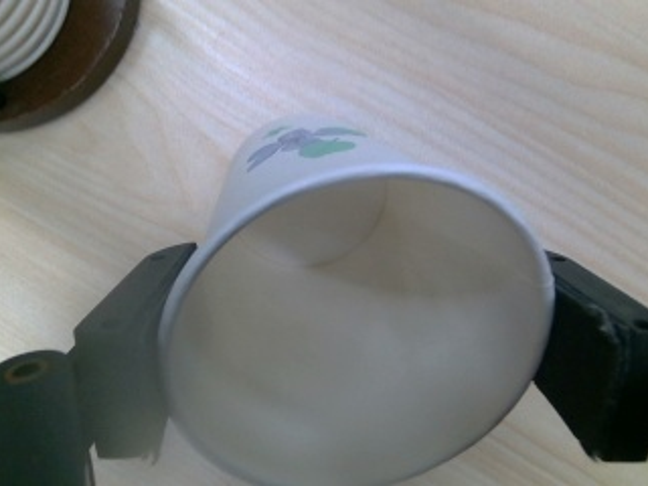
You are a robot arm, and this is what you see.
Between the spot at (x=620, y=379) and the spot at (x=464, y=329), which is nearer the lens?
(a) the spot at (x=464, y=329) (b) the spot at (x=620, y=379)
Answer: (b)
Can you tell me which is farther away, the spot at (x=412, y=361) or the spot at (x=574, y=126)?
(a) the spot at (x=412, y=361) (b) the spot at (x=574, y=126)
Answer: (b)
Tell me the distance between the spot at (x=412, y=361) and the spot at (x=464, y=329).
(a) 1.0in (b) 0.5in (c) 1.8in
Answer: (b)
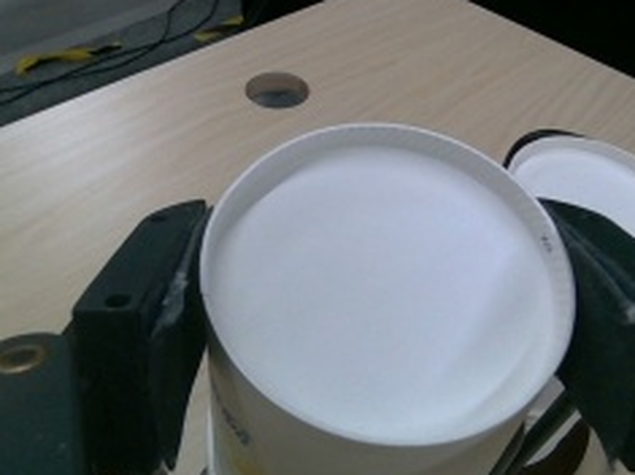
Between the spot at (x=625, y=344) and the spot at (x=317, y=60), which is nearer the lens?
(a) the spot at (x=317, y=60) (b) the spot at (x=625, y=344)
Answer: (b)
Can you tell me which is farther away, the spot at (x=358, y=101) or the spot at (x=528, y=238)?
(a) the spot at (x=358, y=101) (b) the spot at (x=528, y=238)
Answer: (a)
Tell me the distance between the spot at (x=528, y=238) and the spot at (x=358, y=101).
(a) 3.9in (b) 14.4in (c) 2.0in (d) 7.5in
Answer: (b)
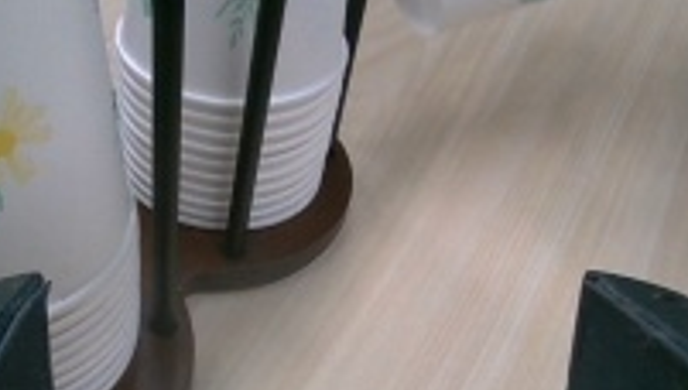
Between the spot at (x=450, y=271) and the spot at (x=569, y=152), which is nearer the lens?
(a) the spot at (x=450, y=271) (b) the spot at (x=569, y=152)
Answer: (a)
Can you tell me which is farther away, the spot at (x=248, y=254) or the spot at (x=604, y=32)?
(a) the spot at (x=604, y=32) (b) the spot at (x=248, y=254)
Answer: (a)
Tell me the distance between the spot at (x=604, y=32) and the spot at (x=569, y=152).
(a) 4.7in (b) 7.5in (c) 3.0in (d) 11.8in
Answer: (a)
